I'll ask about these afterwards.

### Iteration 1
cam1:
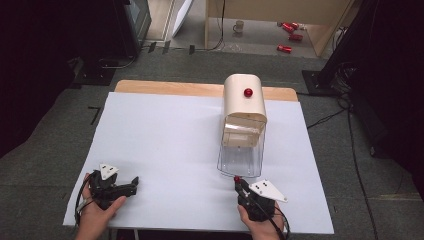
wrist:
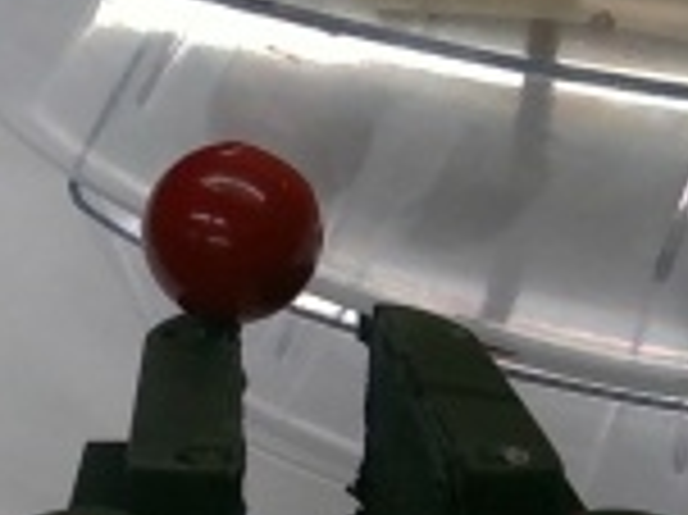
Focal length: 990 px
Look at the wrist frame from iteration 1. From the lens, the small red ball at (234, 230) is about 10.7 cm away.
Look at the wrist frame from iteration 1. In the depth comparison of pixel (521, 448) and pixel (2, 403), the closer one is pixel (521, 448).

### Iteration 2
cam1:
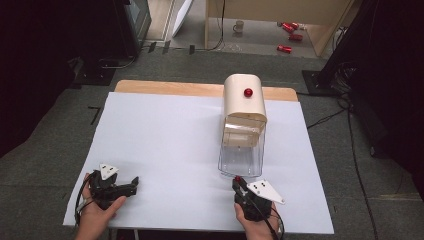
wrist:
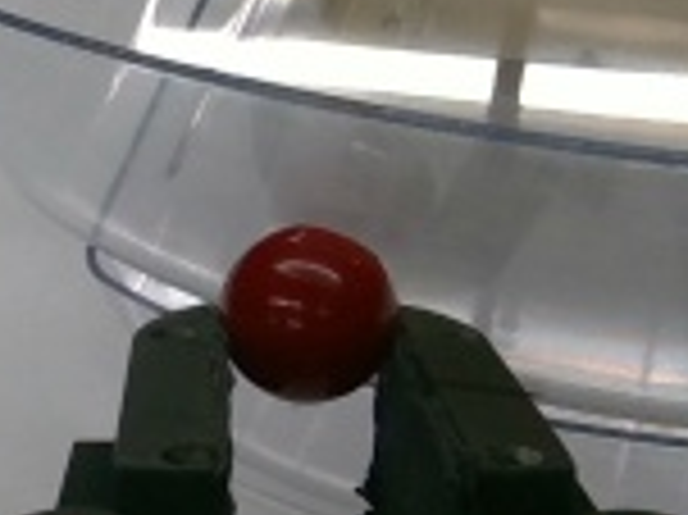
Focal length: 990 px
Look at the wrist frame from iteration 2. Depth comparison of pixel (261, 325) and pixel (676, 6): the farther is pixel (676, 6).
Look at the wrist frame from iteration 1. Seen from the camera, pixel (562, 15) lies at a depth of 25.8 cm.
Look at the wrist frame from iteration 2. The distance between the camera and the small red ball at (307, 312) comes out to 10.7 cm.
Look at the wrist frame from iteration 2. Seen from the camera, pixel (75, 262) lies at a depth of 23.3 cm.
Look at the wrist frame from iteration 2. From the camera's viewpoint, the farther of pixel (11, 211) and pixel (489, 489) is pixel (11, 211).
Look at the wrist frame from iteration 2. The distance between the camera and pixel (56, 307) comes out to 22.4 cm.
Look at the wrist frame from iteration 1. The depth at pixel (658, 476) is 18.2 cm.
